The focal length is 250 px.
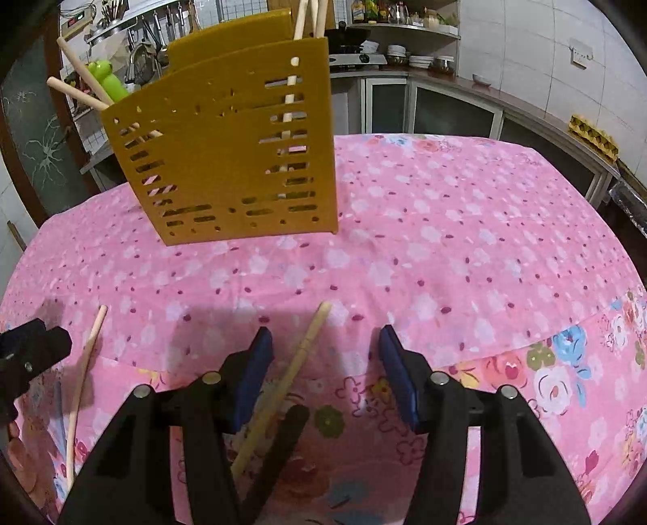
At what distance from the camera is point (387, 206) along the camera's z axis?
0.623 ft

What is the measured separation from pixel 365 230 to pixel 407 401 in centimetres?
12.3

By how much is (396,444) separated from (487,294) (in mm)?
103

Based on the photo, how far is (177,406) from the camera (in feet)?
0.211

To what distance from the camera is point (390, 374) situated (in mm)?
97

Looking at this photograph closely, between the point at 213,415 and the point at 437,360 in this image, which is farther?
the point at 437,360

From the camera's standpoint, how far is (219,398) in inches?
2.73

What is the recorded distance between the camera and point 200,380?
0.238 ft

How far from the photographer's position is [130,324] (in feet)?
0.434

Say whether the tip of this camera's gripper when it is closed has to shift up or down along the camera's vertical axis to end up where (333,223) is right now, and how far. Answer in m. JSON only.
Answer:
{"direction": "up", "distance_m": 0.066}

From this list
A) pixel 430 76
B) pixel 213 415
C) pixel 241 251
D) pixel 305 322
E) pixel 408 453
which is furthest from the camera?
pixel 430 76

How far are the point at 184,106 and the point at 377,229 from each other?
0.490 ft

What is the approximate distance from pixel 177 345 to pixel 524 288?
22.7cm

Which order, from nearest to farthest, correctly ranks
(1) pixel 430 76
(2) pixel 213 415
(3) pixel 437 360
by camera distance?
1. (2) pixel 213 415
2. (3) pixel 437 360
3. (1) pixel 430 76

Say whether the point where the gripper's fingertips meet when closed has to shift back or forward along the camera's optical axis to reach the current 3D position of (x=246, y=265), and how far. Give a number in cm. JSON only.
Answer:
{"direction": "forward", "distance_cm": 3.1}

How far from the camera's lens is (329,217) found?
168 mm

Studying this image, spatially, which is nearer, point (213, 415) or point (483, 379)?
point (213, 415)

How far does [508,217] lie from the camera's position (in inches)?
6.97

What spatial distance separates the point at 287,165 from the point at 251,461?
16.1 centimetres

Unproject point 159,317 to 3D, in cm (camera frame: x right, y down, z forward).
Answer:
(-10.8, 3.4, 13.6)

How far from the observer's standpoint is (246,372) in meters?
0.082

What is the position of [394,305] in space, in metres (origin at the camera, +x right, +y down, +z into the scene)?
(0.039, 0.022, 0.134)

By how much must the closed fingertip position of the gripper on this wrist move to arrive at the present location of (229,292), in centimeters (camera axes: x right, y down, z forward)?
(-5.9, -1.9, 1.7)

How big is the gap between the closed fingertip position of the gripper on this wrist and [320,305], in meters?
0.017

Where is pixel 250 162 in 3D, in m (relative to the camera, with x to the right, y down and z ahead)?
(-0.044, -0.061, 0.135)

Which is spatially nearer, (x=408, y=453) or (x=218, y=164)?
(x=408, y=453)
